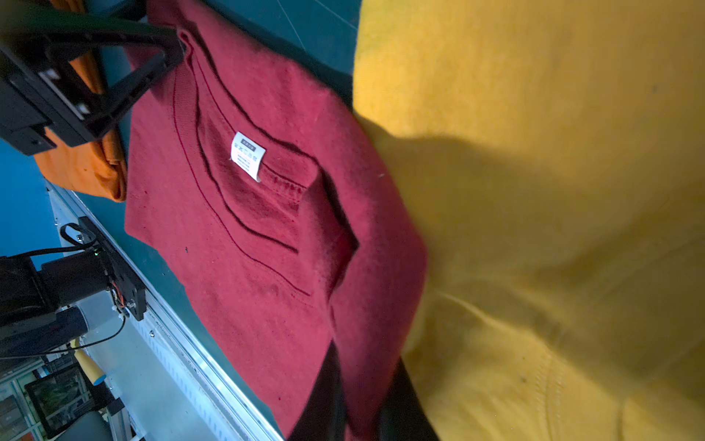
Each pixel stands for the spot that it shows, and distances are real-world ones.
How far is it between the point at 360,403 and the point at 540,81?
9.9 cm

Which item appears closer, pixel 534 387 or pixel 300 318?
pixel 534 387

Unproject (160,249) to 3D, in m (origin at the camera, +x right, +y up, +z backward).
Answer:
(-0.203, -0.035, -0.263)

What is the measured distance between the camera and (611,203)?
7.1cm

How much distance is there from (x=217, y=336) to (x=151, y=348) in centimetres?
27.4

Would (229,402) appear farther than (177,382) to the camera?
No

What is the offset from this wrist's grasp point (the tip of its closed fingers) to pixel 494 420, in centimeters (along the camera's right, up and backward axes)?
(5.7, -3.3, -1.3)

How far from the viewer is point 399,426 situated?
5.7 centimetres

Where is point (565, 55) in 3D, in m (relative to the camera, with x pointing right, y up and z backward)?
(0.059, 0.041, -0.068)

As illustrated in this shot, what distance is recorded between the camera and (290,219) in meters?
0.134

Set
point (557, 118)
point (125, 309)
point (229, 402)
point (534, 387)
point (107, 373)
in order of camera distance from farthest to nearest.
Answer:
1. point (107, 373)
2. point (125, 309)
3. point (229, 402)
4. point (534, 387)
5. point (557, 118)

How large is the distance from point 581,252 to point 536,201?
0.80 inches

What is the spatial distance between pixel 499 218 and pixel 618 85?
0.043 metres

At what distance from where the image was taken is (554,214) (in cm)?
7.8

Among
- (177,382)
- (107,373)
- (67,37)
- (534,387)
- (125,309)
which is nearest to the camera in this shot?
(534,387)

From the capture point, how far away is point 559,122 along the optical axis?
0.236 feet

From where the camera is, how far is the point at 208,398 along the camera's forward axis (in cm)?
31.0

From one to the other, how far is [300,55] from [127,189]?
0.259 m

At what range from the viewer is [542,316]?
8.9cm

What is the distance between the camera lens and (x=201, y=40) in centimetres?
14.7

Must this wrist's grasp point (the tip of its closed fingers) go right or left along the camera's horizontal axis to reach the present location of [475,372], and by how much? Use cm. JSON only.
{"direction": "right", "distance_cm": 5.0}

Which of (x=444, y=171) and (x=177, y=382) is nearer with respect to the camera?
(x=444, y=171)

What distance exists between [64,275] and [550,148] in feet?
1.787

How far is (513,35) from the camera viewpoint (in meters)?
0.070

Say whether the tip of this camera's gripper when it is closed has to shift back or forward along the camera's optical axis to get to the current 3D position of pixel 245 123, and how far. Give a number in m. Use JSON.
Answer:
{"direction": "forward", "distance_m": 0.041}

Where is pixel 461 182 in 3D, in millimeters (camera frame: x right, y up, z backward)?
(40, 11, -89)

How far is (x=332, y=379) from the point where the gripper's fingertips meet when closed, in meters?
0.027
